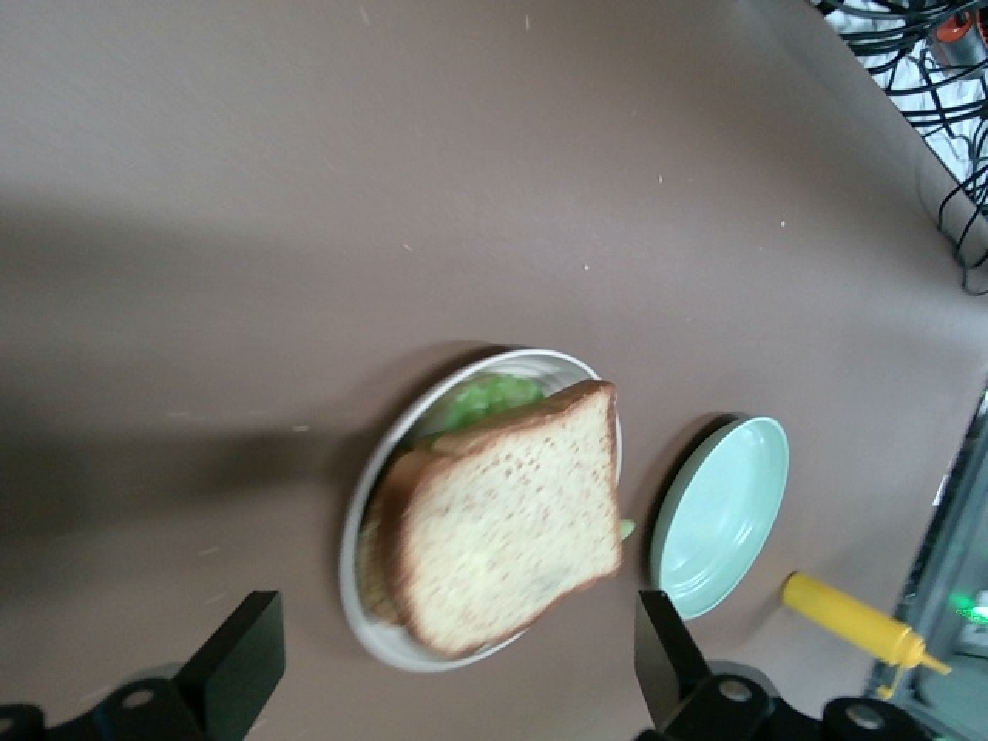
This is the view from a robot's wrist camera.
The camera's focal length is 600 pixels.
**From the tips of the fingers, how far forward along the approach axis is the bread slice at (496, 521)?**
That'd be 12.5 centimetres.

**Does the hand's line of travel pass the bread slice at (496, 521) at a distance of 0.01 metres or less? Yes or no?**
No

